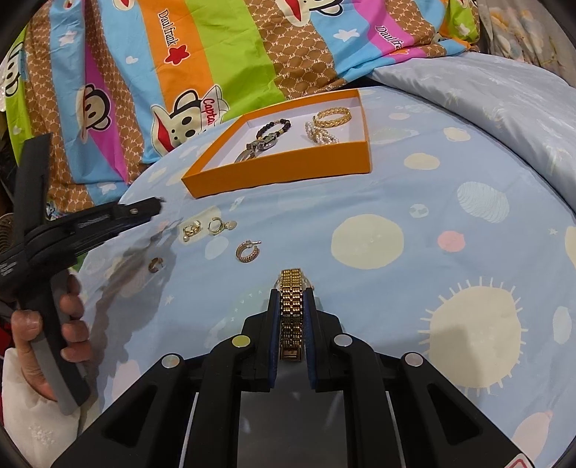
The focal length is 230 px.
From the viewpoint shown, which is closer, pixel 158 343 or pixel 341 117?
pixel 158 343

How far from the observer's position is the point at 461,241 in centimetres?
11.6

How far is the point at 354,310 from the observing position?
11.5cm

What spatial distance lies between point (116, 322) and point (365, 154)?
278mm

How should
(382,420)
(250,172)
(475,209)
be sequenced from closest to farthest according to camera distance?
(382,420) < (475,209) < (250,172)

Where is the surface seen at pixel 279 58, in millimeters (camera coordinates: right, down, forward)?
(-24, -420, 431)

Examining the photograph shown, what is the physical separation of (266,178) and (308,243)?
0.092 metres

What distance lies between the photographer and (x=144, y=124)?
0.469 m

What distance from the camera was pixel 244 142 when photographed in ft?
1.113

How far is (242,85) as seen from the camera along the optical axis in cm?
44.9

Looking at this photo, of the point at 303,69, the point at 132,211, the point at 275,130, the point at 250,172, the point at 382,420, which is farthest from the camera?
the point at 303,69

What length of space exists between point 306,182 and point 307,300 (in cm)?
13.1

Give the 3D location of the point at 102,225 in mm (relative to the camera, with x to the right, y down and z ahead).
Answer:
(-131, -7, 123)

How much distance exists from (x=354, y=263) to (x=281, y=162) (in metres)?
0.114

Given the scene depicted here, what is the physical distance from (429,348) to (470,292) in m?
0.040

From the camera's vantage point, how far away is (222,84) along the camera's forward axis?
1.444 feet

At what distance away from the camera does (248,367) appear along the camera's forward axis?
6.4cm

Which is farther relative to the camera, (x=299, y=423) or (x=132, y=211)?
(x=132, y=211)

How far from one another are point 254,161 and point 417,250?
156 mm

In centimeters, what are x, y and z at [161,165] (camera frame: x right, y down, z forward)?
(-28.3, -15.4, 44.4)

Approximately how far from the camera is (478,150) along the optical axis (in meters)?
0.164

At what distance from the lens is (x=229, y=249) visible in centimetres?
18.1

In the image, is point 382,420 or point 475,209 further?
point 475,209
